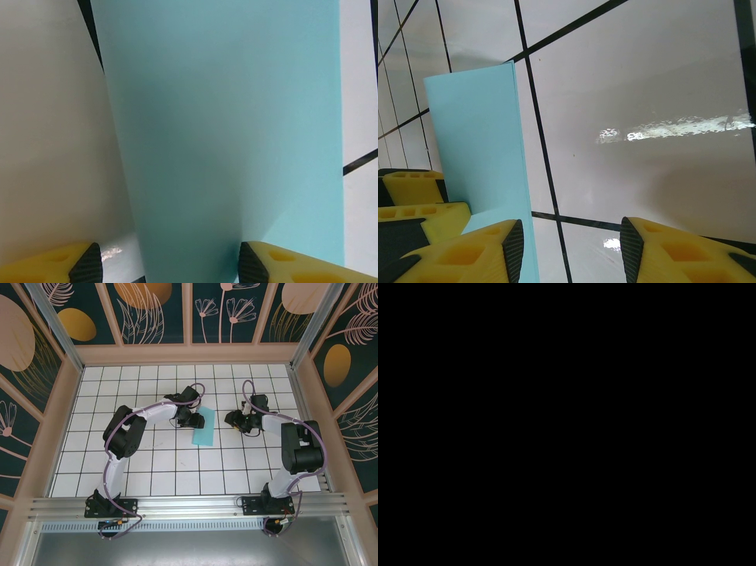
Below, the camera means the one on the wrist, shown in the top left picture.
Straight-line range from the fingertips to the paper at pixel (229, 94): 2.1 inches.
